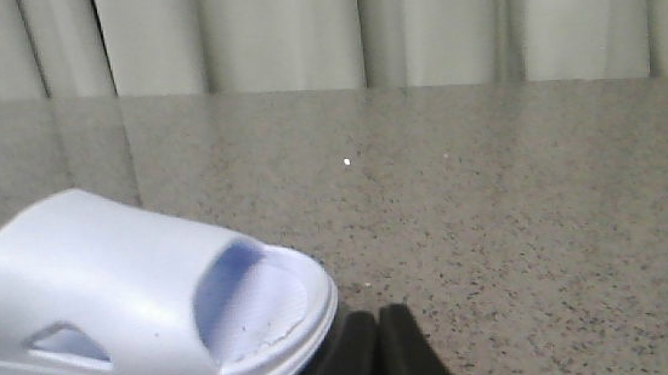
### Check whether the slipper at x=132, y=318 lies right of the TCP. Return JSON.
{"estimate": false}

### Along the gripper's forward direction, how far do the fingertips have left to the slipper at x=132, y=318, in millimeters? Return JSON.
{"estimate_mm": 82}

